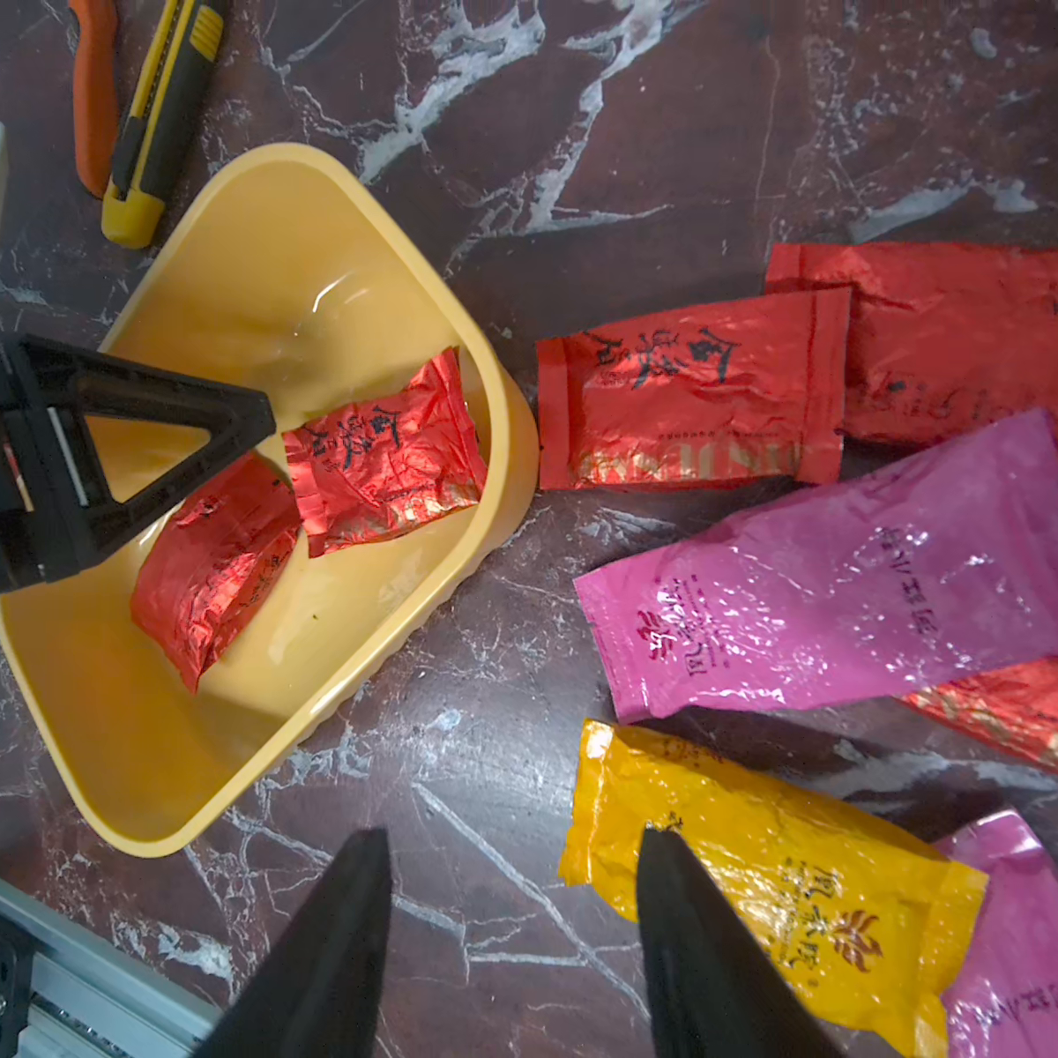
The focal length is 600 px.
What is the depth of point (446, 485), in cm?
22.1
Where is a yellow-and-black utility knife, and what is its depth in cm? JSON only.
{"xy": [157, 126], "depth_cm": 29.6}
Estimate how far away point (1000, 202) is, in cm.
18.3
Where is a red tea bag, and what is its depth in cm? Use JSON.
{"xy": [686, 398], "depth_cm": 19.3}
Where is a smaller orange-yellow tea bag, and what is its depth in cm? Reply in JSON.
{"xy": [856, 905], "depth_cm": 16.8}
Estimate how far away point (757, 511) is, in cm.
17.7
